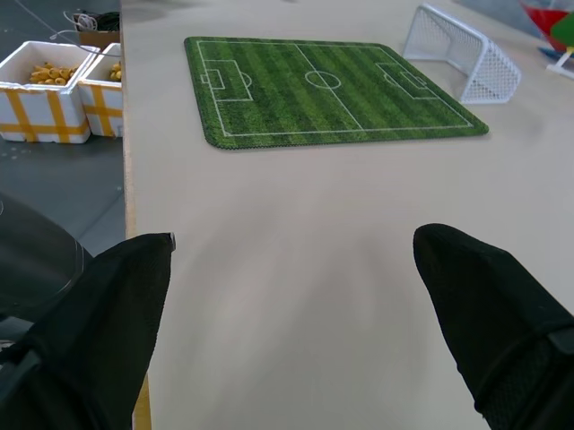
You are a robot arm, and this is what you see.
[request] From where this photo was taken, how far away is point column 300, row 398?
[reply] Approx. 116 mm.
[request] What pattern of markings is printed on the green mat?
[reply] White soccer field lines
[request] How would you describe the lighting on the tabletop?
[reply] The tabletop is lit by soft, fairly even light with only faint shadows and reflections.
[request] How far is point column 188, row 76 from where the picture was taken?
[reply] Approx. 287 mm.
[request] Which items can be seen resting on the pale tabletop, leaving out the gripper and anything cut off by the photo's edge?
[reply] Green mat, small white goal
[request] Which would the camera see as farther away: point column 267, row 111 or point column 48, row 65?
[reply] Point column 48, row 65.
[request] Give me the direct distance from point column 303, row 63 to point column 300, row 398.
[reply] Approx. 301 mm.
